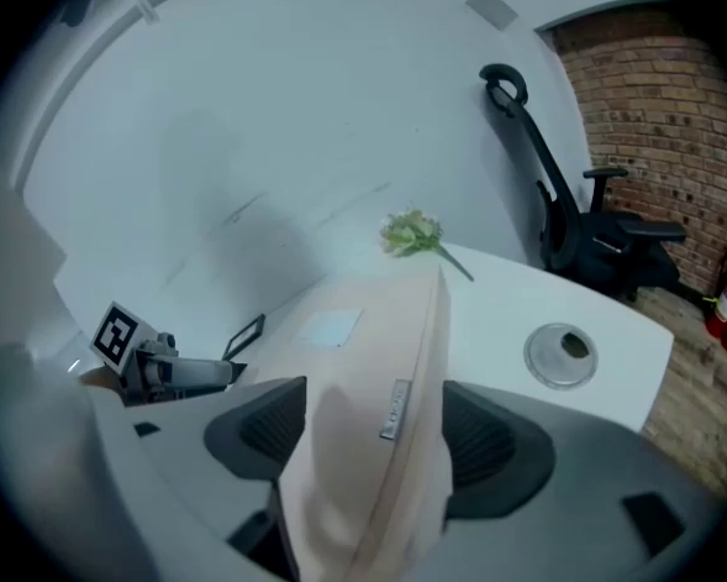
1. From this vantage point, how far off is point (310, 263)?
53 centimeters.
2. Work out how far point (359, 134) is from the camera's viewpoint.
43 centimeters.
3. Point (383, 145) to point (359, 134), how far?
7 centimeters.
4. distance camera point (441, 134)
47 centimeters.
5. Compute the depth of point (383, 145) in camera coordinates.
45 centimeters.
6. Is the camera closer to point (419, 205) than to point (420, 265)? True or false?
False.
